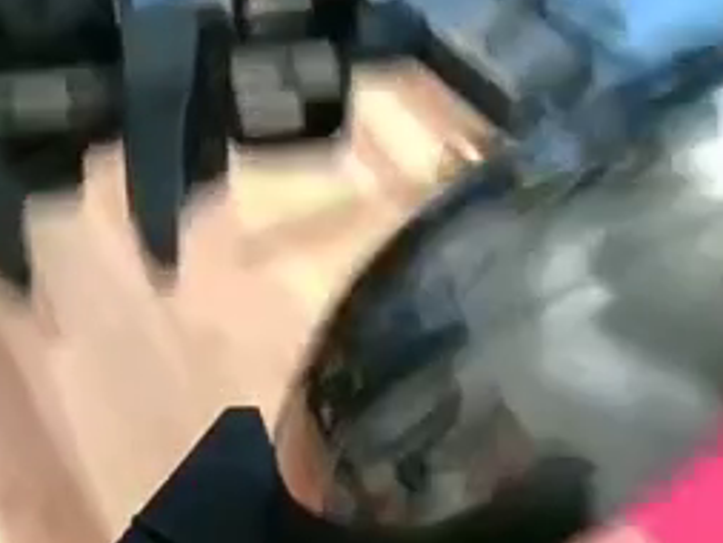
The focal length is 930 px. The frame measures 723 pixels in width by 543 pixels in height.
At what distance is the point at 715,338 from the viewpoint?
6.2 cm

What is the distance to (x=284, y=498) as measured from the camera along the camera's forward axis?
0.079m

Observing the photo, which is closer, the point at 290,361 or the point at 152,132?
the point at 152,132

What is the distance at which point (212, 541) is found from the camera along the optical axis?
0.228 feet

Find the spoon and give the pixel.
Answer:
(598, 287)

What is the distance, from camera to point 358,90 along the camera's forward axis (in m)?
0.659

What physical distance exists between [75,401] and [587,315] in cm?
39.7

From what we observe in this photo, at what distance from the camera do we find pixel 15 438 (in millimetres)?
405

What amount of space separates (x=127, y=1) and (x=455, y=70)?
0.451m

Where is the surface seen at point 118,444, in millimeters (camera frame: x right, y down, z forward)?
(-111, 79, 410)

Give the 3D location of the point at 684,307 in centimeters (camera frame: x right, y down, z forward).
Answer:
(2.0, 0.2, 6.3)

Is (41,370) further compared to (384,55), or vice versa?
(384,55)

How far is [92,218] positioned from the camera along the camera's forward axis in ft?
1.742

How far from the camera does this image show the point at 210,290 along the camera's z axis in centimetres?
49.2

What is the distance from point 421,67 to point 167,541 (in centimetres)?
64.0

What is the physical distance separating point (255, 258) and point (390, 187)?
0.105 metres

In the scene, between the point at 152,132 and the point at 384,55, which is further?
the point at 384,55

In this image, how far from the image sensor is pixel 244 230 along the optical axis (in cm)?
53.4
